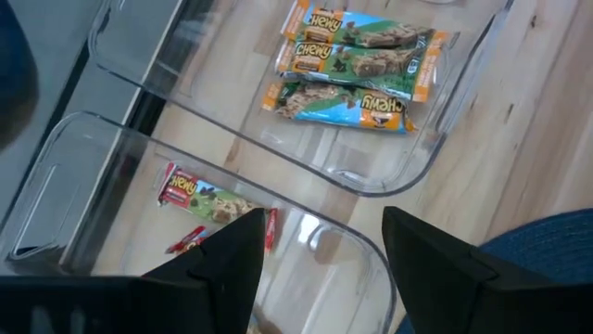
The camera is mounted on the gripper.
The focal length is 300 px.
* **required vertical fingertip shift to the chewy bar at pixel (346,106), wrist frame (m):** up by 0.020
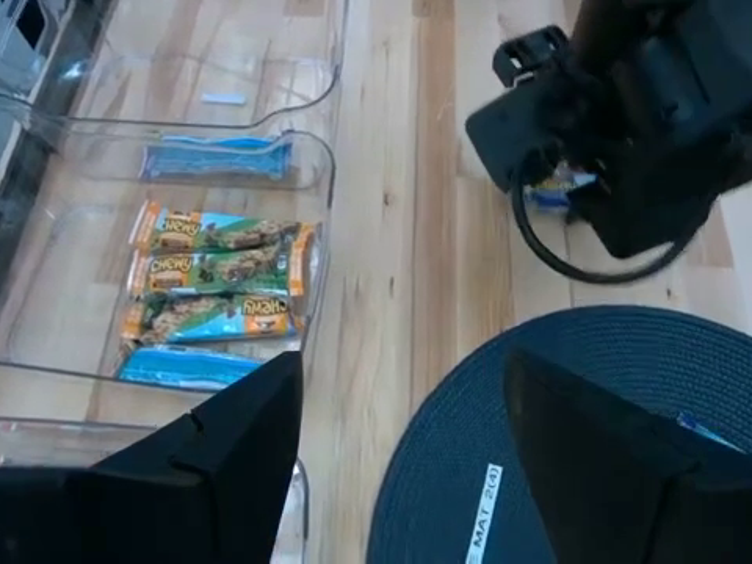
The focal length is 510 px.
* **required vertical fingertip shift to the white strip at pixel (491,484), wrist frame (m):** down by 0.184
